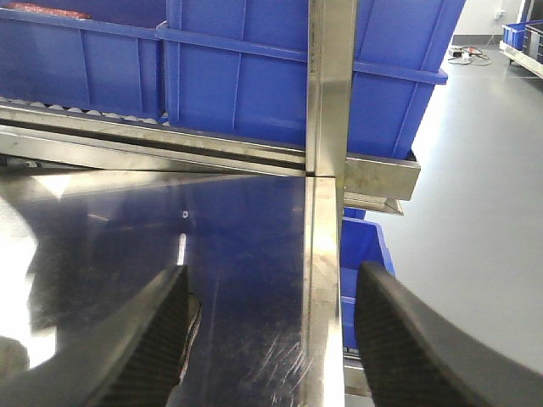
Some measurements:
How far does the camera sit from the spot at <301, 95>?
0.723 metres.

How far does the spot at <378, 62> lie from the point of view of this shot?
0.685 metres.

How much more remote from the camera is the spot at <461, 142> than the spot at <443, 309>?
1.192 metres.

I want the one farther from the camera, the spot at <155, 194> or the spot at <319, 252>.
The spot at <155, 194>.

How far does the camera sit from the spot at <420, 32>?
0.656 metres.

